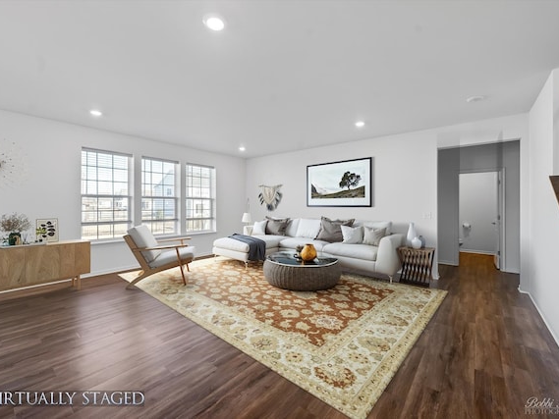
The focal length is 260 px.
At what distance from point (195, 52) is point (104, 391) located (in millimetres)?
2739

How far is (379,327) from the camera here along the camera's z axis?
2.68 metres

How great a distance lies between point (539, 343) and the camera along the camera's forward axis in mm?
2399

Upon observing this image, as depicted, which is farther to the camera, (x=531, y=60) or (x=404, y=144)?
(x=404, y=144)

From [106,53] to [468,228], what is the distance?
8.30m

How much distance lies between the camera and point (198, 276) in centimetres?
441

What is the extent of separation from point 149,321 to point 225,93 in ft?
9.07

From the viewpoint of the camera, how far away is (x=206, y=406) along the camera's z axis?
1.60 meters

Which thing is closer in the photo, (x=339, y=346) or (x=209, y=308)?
(x=339, y=346)

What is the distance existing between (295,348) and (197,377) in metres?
0.81

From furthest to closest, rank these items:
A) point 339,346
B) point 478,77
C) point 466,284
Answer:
1. point 466,284
2. point 478,77
3. point 339,346

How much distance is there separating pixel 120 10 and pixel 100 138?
355 centimetres

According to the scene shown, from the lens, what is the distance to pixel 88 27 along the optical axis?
2.00 m

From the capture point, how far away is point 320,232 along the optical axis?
5367 mm

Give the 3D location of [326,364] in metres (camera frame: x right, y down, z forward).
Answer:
(0.36, 1.20, 2.03)

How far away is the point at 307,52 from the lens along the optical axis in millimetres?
2367

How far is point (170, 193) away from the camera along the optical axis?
19.3 feet

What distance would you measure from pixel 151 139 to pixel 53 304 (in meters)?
3.44

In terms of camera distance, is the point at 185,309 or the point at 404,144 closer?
the point at 185,309

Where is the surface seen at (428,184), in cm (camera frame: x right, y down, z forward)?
(261, -43, 468)

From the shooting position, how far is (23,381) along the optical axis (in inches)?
70.6

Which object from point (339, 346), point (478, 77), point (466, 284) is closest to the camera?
point (339, 346)

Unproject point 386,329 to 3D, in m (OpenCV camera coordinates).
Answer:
(1.06, 1.19, 2.64)
